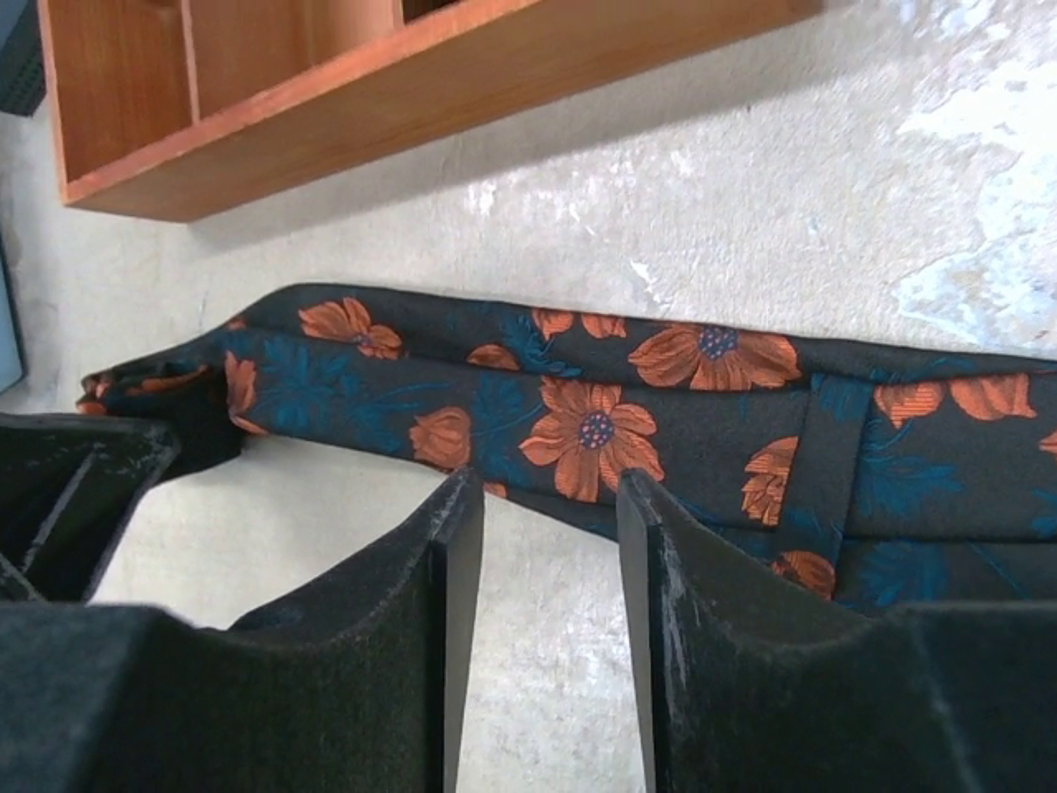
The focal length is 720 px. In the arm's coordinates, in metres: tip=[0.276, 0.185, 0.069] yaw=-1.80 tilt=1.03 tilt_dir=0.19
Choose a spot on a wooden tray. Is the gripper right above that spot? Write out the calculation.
Wooden tray: pixel (180, 136)
Going straight down, the gripper lands at: (659, 465)
Error right in the picture ≈ -0.130 m
Error up in the picture ≈ 0.099 m
Picture right, in the arm's axes = (cos(yaw), sin(yaw)) = (cos(-1.80), sin(-1.80)) = (-0.227, -0.974)
Picture up, in the arm's axes = (-sin(yaw), cos(yaw)) = (0.974, -0.227)
Move = error right · picture right + error up · picture up = -0.130 · (-0.227, -0.974) + 0.099 · (0.974, -0.227) = (0.126, 0.104) m
Target = tip + move = (0.276, 0.185) + (0.126, 0.104) = (0.402, 0.289) m
Length of the move = √(0.126² + 0.104²) = 0.163 m
Lined up (within 0.02 m)? 0.163 ≥ 0.02, so no
